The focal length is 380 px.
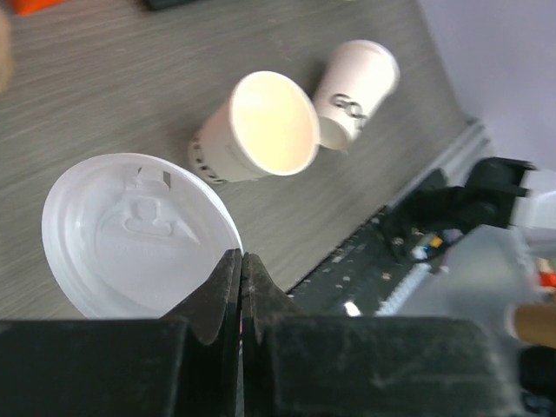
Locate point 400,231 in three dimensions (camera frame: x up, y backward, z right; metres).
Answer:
(-0.034, -0.564, 0.178)

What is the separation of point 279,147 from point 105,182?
0.601ft

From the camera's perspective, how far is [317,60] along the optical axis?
0.52 metres

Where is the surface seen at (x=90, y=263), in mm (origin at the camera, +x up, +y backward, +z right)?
(-25, -161, -84)

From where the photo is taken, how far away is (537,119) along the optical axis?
728 mm

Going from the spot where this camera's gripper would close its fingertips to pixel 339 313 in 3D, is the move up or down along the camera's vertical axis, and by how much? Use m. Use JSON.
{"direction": "down", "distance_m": 0.112}

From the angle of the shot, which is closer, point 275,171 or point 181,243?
point 181,243

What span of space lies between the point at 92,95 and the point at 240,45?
0.618 ft

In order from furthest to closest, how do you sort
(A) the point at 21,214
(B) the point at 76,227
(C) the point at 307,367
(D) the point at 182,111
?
(D) the point at 182,111 → (A) the point at 21,214 → (B) the point at 76,227 → (C) the point at 307,367

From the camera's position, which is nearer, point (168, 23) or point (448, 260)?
point (168, 23)

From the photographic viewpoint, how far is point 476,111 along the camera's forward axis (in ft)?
2.58

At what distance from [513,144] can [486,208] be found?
1.230 ft

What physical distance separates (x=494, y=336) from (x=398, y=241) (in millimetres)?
315

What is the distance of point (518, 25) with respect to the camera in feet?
2.20

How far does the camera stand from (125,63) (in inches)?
13.78

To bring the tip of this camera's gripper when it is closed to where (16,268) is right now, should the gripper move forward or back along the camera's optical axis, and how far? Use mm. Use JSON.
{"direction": "forward", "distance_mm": 125}

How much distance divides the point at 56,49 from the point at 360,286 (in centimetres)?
43.1

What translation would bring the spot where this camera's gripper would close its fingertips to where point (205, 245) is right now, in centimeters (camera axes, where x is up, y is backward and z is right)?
(0.3, -1.0, -1.6)

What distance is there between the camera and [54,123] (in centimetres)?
30.4

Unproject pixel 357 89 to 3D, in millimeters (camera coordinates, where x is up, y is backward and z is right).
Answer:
(139, -448, 92)

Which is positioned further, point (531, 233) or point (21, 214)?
point (531, 233)

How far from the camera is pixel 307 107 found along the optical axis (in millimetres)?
327

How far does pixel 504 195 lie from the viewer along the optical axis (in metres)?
0.47

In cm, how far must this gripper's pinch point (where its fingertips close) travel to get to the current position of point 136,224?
4.8

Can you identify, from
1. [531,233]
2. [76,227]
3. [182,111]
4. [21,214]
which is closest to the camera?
[76,227]

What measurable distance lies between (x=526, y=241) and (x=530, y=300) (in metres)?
0.12

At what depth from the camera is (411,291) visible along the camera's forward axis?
22.41 inches
